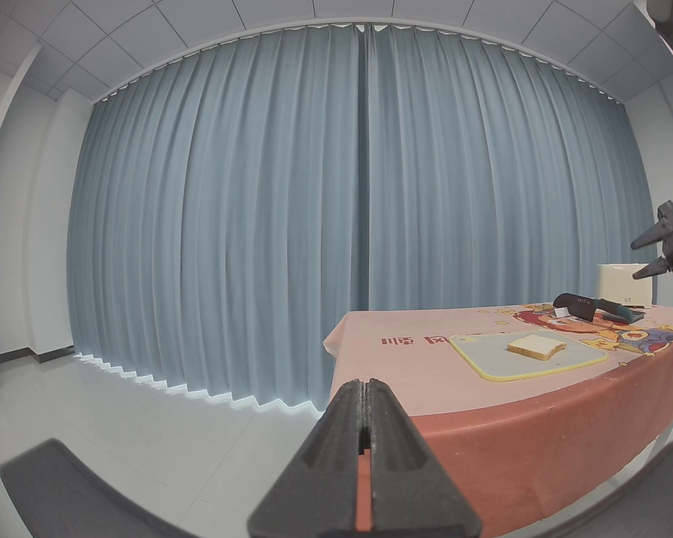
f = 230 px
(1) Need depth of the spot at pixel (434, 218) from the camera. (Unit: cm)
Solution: 123 centimetres
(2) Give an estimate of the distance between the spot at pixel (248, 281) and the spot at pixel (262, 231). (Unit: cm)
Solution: 31 centimetres
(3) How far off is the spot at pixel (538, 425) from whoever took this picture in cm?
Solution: 15 centimetres
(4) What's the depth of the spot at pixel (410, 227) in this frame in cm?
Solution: 123 centimetres
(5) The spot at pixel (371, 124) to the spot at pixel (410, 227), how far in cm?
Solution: 66 centimetres
